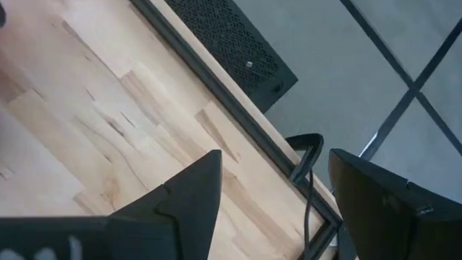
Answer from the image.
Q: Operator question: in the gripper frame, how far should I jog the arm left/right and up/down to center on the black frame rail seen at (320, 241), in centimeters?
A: 11.2 cm to the right, 31.9 cm down
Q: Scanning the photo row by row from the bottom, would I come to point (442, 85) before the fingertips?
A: no
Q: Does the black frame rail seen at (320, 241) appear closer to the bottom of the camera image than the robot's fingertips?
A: yes
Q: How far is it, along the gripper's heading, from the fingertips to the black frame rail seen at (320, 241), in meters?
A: 0.264 m
